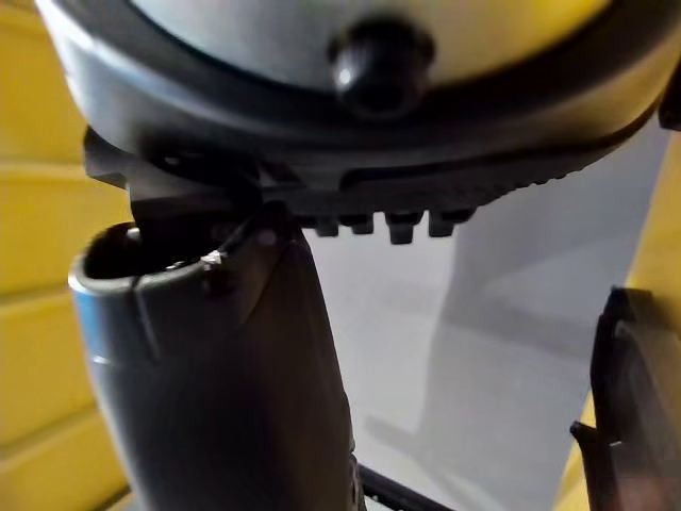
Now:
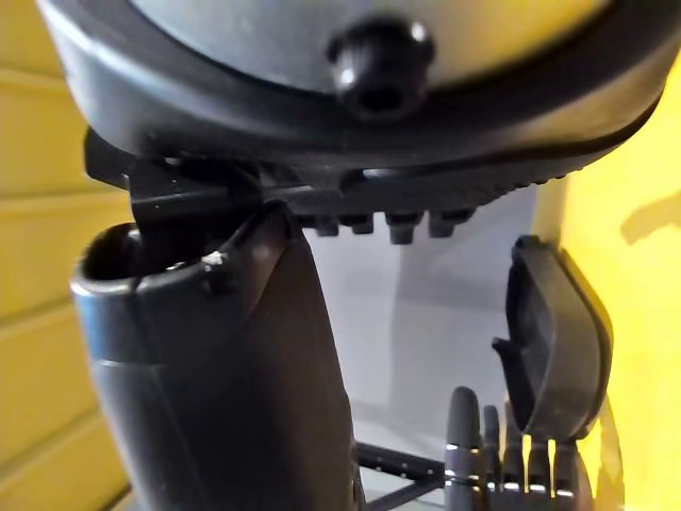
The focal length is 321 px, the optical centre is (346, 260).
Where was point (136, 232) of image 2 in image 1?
on the gripper
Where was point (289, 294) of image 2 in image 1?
on the gripper
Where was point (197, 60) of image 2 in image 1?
on the gripper
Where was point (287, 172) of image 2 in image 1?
on the gripper
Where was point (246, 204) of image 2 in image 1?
on the gripper
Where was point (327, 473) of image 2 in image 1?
on the gripper
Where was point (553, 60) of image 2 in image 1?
on the gripper
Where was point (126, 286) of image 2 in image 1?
on the gripper
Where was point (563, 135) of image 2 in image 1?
on the gripper
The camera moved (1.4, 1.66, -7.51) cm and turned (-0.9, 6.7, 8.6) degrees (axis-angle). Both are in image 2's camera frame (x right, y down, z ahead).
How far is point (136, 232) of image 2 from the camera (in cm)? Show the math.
Match in image 1: it moves with the camera, so can't triangulate
Depth by eye ≈ 6.4 cm
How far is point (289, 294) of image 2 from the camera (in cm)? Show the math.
Match in image 1: it moves with the camera, so can't triangulate
Depth by eye ≈ 6.8 cm
